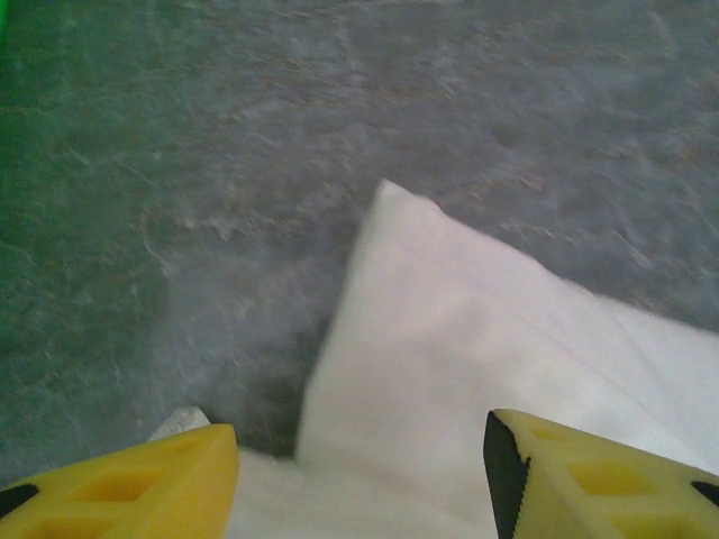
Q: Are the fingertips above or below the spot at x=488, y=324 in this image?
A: The fingertips appear below the spot at x=488, y=324 in the image.
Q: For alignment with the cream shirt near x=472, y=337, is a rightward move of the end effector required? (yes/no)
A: yes
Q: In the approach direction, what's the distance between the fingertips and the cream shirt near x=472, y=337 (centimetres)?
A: 4.2cm along the approach axis.
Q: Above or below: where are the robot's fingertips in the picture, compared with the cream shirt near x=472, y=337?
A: The robot's fingertips appear below the cream shirt near x=472, y=337 in the picture.
